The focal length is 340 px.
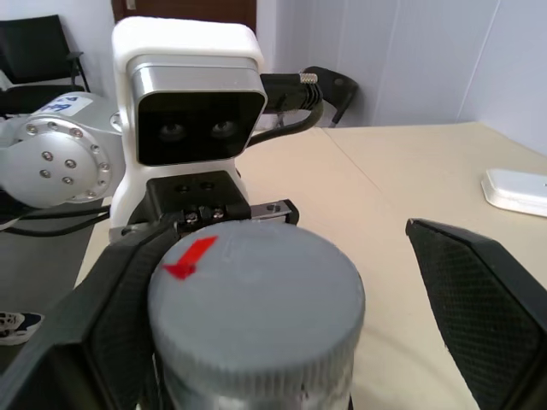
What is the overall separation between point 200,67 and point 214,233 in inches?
1.98

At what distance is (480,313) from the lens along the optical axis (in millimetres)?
69

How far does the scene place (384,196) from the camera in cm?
47.9

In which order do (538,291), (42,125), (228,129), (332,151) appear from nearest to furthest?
(538,291) < (228,129) < (42,125) < (332,151)

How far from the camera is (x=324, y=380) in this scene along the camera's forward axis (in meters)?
0.061

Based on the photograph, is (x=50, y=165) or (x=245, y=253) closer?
(x=245, y=253)

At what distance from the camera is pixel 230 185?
144 millimetres

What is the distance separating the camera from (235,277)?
0.244 feet

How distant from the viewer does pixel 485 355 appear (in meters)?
0.067

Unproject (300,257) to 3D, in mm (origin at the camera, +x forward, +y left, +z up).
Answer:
(81, -8, -13)

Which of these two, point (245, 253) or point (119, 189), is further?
point (119, 189)

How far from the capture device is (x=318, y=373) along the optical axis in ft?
0.198

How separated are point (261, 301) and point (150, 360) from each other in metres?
0.026

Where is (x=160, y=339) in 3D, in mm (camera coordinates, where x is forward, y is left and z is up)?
(67, 21, -27)

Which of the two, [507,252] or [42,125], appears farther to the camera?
[42,125]

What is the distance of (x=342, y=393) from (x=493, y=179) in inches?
20.42

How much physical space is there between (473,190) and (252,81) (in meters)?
0.504

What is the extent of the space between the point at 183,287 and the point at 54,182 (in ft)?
0.531

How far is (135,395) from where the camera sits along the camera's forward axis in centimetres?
6.5

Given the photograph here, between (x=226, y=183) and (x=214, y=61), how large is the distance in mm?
54

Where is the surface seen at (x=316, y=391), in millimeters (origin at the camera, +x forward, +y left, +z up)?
(62, -9, -34)

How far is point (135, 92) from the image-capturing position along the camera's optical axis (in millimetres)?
97

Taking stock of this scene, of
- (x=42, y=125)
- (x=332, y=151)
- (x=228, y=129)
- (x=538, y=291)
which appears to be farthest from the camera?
(x=332, y=151)
